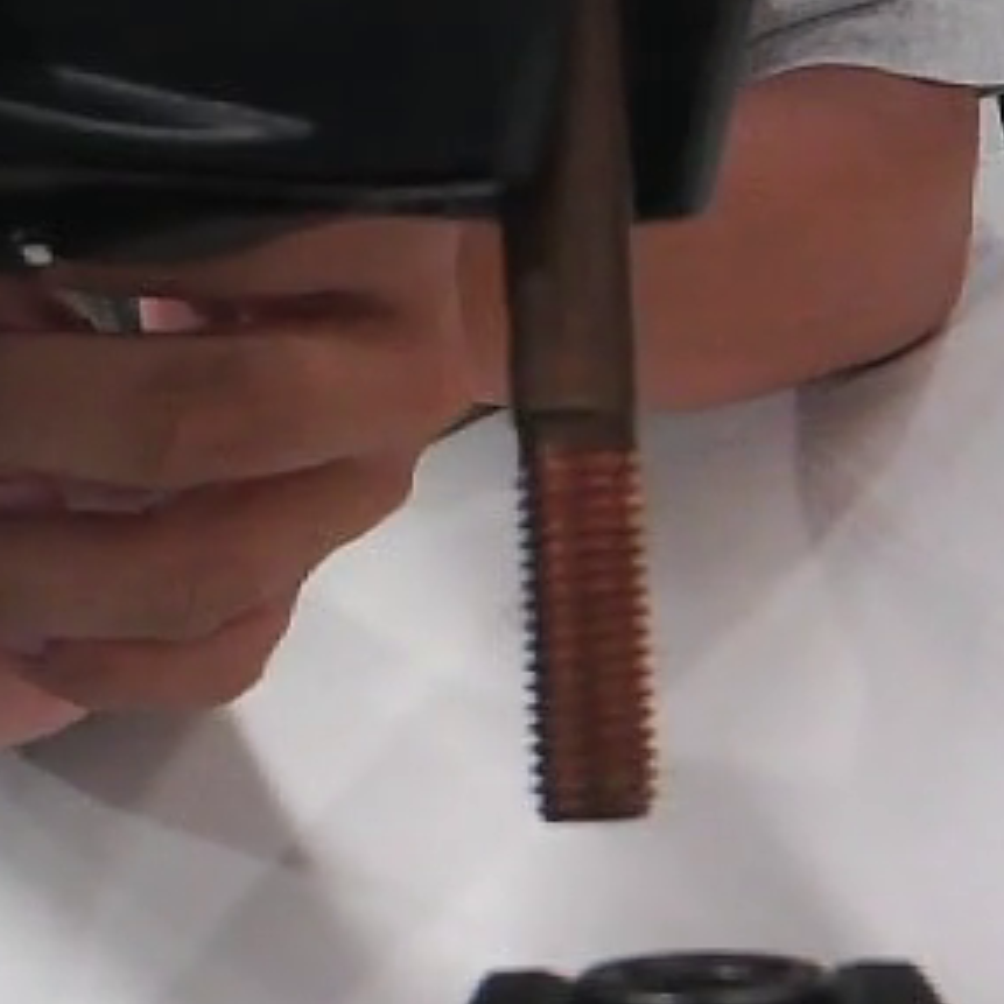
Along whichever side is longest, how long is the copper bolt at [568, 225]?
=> 0.052 m.
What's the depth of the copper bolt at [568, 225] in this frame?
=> 0.119 m.
